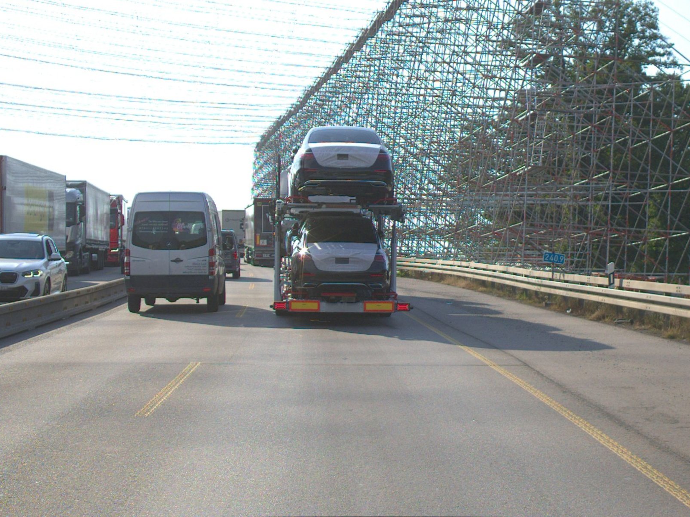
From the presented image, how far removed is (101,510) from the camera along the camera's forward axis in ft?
27.5

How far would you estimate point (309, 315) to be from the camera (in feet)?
102

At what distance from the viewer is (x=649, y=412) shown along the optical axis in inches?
526

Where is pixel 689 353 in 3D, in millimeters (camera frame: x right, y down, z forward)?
(4923, 1351, 21030)

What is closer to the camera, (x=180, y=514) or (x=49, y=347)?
(x=180, y=514)

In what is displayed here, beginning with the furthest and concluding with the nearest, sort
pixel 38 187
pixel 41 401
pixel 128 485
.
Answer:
pixel 38 187
pixel 41 401
pixel 128 485

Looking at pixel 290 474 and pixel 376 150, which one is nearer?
pixel 290 474

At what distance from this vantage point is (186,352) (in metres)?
20.3

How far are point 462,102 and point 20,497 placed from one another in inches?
2473

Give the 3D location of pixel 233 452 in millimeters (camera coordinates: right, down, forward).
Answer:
(-800, 1388, 10650)

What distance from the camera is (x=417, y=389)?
15393 mm

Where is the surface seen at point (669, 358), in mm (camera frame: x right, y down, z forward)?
(4394, 1348, 19975)

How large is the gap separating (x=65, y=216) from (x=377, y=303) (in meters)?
28.3

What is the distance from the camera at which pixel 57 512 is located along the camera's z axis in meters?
8.33

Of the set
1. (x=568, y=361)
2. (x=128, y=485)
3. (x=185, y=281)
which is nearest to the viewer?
(x=128, y=485)

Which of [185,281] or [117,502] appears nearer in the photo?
[117,502]

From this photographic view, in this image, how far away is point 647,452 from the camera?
1069 cm

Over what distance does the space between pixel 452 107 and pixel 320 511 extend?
63.0 metres

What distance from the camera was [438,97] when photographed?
248ft

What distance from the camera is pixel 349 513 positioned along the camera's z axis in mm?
8344

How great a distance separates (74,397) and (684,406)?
5804mm

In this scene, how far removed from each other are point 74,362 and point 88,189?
44.9 m

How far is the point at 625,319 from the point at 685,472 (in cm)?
2070
